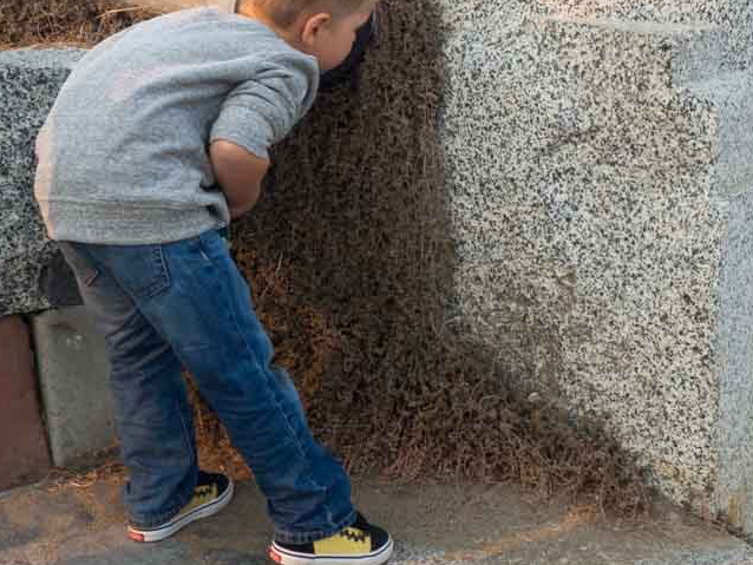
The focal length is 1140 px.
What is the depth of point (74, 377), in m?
2.641
